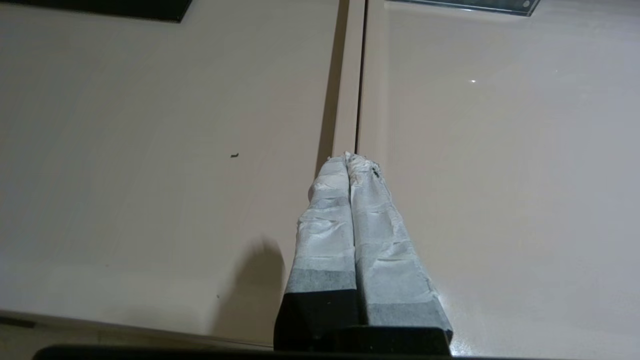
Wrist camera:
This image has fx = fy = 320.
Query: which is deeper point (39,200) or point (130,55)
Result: Point (130,55)
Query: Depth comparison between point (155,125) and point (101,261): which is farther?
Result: Point (155,125)
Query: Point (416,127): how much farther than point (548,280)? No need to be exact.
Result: 6 cm
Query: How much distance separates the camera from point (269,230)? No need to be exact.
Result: 26 cm
